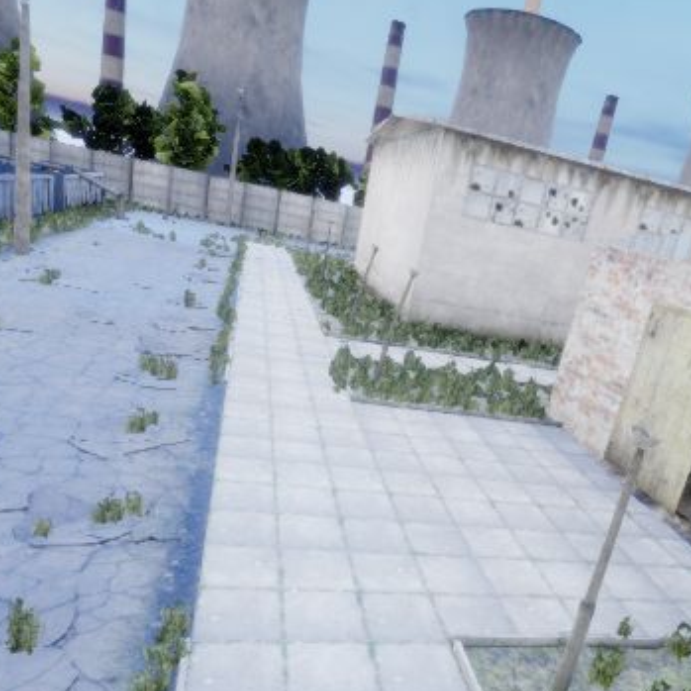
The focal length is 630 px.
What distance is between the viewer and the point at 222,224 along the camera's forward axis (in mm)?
56598

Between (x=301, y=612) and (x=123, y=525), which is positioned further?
(x=123, y=525)

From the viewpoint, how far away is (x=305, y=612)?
7.58 meters

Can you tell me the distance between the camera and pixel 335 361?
1782 centimetres

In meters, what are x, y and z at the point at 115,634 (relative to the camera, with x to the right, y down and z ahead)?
(-2.42, 3.11, 6.85)

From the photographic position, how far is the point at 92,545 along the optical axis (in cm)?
830

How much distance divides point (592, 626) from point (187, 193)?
53.6 m

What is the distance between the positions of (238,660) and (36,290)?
1785 cm

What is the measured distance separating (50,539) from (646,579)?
8.80m

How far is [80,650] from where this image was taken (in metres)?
6.56

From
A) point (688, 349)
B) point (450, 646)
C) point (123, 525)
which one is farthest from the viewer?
point (688, 349)

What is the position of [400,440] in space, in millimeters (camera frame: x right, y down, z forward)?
(1270, 2141, 13896)

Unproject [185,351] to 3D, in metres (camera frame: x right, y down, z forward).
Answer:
(-4.19, 0.25, 17.82)

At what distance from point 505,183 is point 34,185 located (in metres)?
27.4

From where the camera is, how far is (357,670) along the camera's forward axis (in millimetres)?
6703

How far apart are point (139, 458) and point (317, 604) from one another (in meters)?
4.71

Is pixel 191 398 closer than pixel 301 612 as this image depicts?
No

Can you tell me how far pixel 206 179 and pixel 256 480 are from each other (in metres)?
49.1

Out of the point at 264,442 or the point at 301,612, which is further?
the point at 264,442

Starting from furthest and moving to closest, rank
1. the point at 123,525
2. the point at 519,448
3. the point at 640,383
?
the point at 519,448, the point at 640,383, the point at 123,525

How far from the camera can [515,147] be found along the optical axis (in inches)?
1012

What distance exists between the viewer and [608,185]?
87.0 feet

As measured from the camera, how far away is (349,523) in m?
9.90
